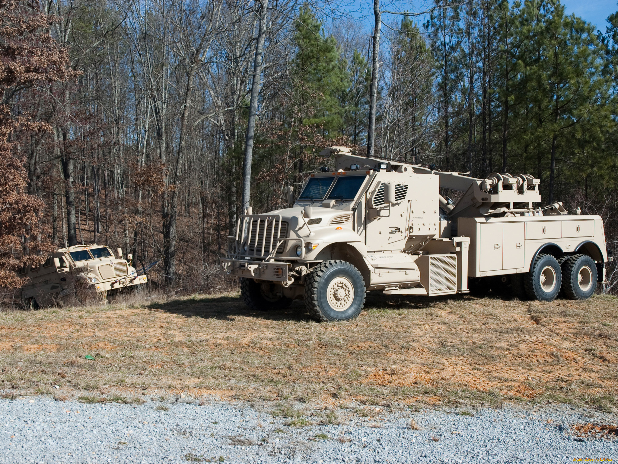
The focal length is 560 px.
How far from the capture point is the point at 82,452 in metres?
3.93

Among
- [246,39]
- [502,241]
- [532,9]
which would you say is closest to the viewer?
[502,241]

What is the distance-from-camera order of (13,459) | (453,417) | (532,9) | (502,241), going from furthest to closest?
(532,9), (502,241), (453,417), (13,459)

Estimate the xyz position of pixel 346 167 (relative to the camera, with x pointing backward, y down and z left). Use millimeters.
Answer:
(-11125, -1269, -734)

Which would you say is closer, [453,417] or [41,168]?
[453,417]

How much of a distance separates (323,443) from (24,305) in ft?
51.8

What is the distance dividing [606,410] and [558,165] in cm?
1853

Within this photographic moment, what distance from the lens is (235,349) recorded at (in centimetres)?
738

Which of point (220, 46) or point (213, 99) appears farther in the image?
point (213, 99)

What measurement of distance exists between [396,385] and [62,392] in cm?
329

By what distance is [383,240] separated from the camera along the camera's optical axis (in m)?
9.87

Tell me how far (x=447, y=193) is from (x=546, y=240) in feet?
15.1

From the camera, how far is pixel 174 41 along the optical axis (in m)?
20.9

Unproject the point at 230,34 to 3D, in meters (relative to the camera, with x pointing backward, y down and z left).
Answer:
(-23.89, -8.34, 3.32)

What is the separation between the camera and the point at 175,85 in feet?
100

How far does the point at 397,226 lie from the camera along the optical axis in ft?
32.9

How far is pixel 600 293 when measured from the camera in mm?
14445

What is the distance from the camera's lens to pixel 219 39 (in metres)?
21.0

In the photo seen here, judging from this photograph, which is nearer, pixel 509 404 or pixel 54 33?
pixel 509 404

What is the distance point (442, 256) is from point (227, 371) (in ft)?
17.1

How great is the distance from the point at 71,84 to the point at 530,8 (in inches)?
718

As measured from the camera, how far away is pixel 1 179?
1434cm

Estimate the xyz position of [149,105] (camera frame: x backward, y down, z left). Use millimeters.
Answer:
(-29312, -6554, 8276)
